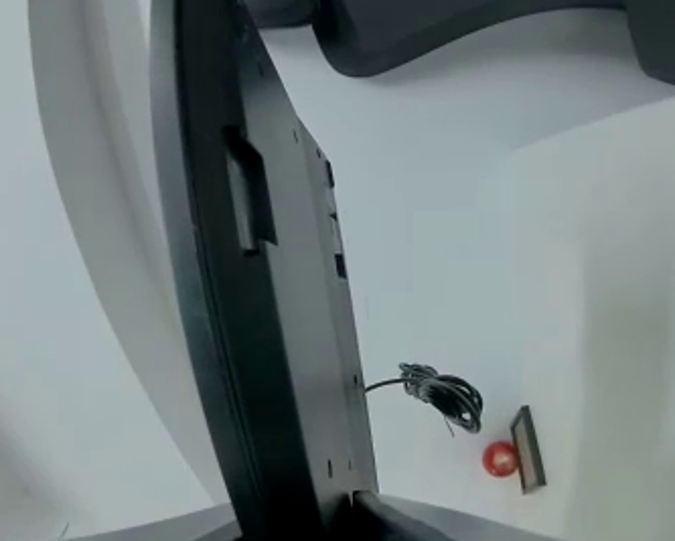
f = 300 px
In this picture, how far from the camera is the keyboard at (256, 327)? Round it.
about 6 cm
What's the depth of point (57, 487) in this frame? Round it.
about 59 cm
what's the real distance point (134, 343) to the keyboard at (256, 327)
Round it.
about 69 cm
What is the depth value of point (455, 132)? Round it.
about 45 cm
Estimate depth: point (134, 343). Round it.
about 58 cm
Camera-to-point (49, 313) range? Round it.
about 49 cm
